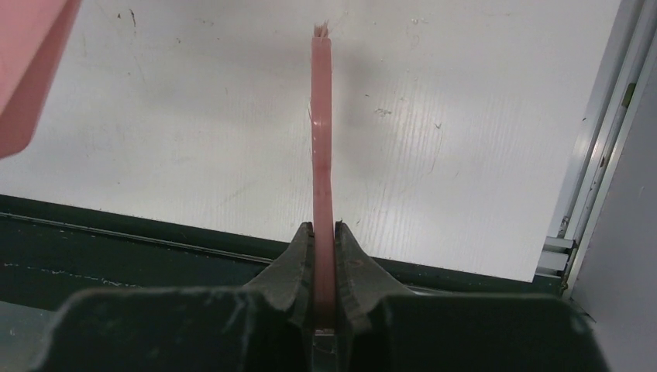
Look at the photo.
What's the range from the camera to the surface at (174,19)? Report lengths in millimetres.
361
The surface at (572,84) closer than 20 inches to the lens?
Yes.
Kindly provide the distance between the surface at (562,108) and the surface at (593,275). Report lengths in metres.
0.210
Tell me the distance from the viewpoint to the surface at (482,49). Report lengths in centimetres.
33.2
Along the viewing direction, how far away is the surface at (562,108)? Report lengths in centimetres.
33.5
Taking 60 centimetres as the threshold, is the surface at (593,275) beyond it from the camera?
No.
